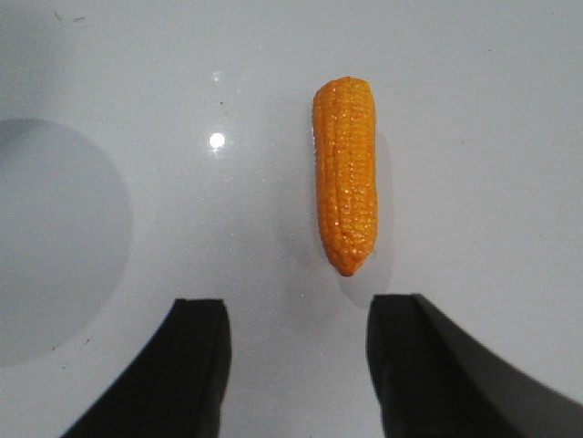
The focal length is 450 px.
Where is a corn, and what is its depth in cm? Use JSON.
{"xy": [344, 119], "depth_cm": 29.1}
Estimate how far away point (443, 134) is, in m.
0.329
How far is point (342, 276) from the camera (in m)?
0.299
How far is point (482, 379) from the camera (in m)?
0.077
